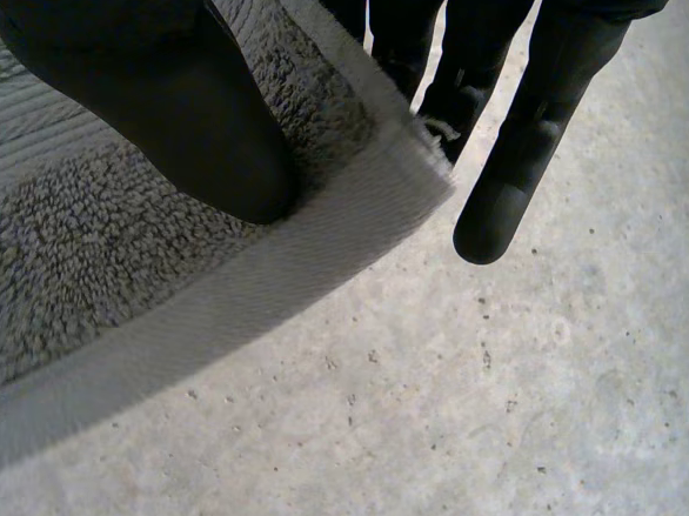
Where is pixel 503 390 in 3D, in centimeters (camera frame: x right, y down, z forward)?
(22.2, 18.5, 65.0)

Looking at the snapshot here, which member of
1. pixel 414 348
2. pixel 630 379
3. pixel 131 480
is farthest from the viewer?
pixel 630 379

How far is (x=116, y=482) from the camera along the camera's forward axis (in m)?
0.46

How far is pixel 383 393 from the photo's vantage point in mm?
581

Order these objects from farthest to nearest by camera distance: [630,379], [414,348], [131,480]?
[630,379] → [414,348] → [131,480]

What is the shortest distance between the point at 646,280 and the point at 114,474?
0.84 m

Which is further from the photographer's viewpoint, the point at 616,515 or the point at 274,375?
the point at 616,515

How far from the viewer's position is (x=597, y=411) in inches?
27.88

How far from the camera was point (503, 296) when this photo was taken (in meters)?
0.67

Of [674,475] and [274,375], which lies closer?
[274,375]

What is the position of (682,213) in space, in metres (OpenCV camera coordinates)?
(0.629, -0.083, 0.857)

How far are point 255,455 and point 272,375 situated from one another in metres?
0.09

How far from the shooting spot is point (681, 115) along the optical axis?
89.4cm

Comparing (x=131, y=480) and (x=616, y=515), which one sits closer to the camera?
(x=131, y=480)

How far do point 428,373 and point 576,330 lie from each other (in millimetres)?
273

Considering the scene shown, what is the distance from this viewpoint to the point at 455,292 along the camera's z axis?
2.112ft

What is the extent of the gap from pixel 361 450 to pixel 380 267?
22.6 cm

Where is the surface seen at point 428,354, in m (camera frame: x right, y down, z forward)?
(0.111, 0.127, 0.614)

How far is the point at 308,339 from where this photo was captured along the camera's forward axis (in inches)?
21.83

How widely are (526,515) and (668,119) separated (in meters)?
0.76

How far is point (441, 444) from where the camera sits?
0.60 meters

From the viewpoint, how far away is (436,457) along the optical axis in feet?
1.95

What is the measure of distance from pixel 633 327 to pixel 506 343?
0.27 metres
